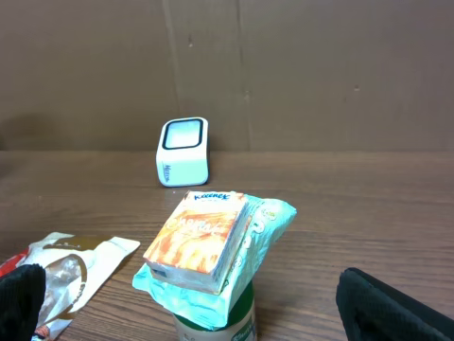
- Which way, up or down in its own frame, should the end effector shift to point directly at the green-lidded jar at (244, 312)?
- Shift down.
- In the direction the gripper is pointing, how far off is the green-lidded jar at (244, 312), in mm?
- Approx. 86 millimeters.
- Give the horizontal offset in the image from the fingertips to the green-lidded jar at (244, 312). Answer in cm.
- 3.7 centimeters to the right or so.
